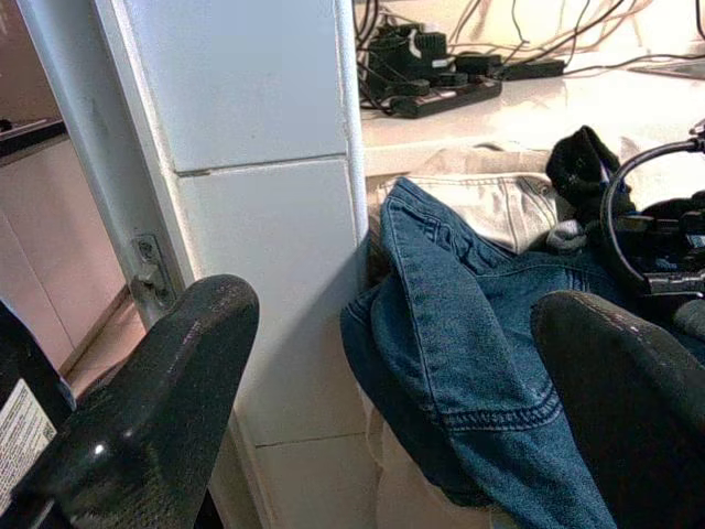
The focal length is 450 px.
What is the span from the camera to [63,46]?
24.7 centimetres

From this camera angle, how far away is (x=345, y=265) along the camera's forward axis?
335mm

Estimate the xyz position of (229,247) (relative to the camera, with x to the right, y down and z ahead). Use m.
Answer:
(-0.092, -0.012, 0.325)

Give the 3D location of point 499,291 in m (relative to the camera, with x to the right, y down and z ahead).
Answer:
(0.100, 0.020, 0.315)

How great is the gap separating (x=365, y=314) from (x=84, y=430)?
238 mm

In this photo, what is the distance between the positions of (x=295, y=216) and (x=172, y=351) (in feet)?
0.84

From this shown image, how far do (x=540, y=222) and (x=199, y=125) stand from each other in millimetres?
270

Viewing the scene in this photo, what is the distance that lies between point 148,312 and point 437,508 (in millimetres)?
247

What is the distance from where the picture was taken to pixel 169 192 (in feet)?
0.96

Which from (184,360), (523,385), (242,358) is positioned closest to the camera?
(184,360)

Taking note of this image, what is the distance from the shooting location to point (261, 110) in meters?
0.28

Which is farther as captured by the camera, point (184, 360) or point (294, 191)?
point (294, 191)

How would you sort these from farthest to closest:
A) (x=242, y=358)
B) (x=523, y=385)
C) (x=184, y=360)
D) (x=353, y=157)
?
(x=353, y=157) → (x=523, y=385) → (x=242, y=358) → (x=184, y=360)

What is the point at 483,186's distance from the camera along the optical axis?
1.281 ft

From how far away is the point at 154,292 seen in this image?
33.0 centimetres

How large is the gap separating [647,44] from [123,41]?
3.635ft

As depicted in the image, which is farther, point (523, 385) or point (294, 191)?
point (294, 191)

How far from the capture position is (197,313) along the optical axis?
0.249 feet

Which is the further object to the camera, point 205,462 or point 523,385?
point 523,385

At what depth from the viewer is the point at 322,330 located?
1.173 feet

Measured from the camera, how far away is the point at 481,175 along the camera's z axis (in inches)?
15.57

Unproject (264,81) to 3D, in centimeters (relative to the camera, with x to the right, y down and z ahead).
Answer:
(-5.6, -11.2, 27.4)

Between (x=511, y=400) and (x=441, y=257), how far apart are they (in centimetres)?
10.0
